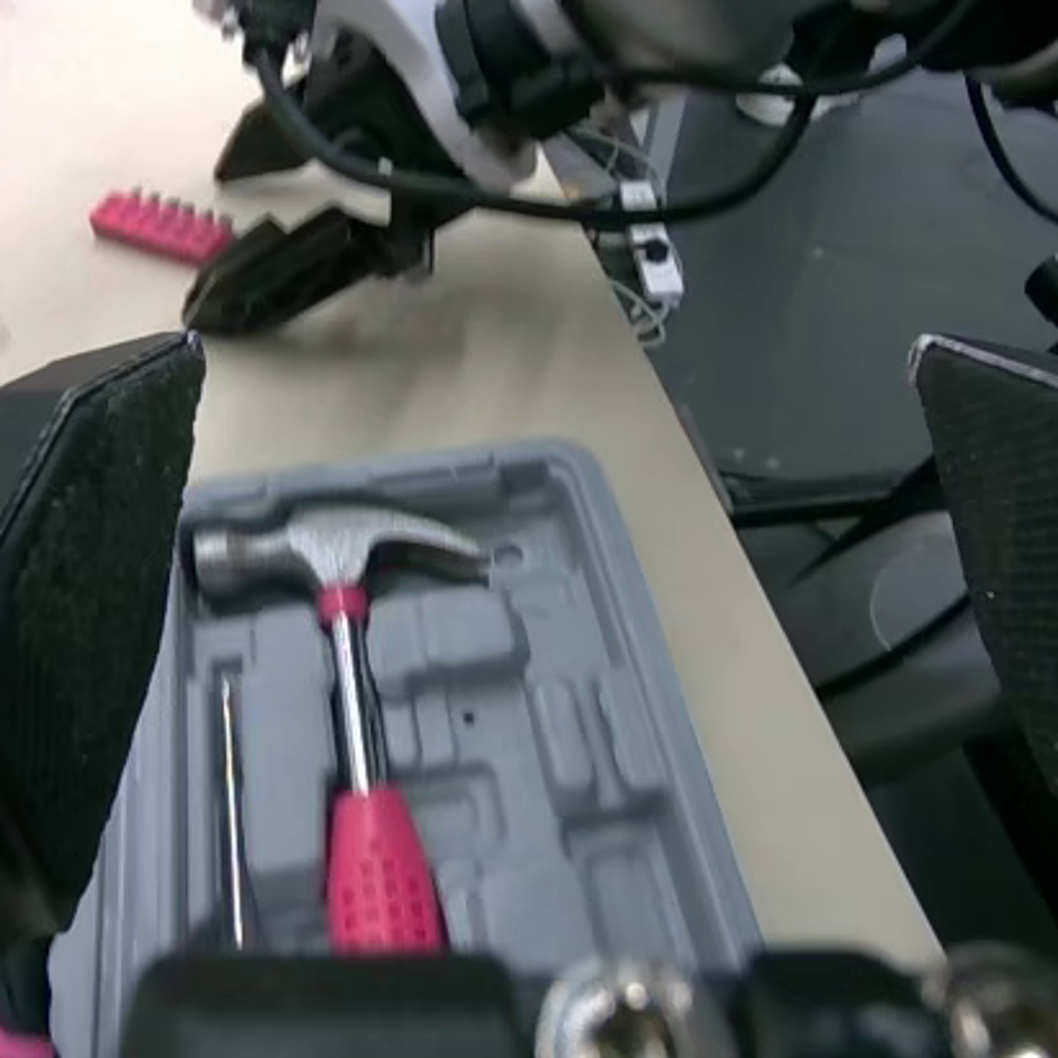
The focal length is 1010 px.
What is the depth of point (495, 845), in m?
0.219
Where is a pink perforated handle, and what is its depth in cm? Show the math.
Pixel: (382, 889)
Opposite edges: (328, 868), (428, 868)
Apparent size = 428 − 328 = 100 px
Actual size ≈ 2.0 cm
Distance = focal length × actual size ÷ apparent size = 1010 × 2.0 ÷ 100 = 20.2 cm
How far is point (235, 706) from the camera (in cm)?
22.6
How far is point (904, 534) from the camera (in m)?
0.466
